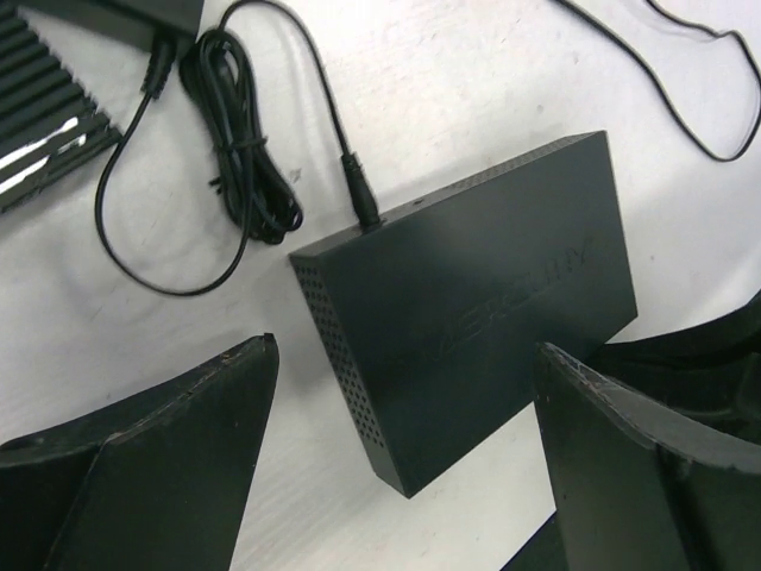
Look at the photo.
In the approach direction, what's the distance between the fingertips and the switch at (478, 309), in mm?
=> It's 42 mm.
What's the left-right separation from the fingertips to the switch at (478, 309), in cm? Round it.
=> About 3 cm to the right.
